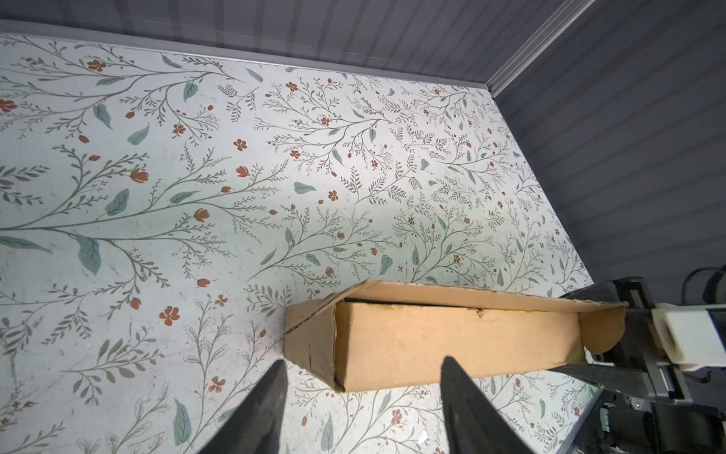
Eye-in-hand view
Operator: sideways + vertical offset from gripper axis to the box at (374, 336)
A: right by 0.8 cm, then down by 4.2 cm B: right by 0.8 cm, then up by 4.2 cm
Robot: A
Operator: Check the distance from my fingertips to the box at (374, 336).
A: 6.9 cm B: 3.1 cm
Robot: A
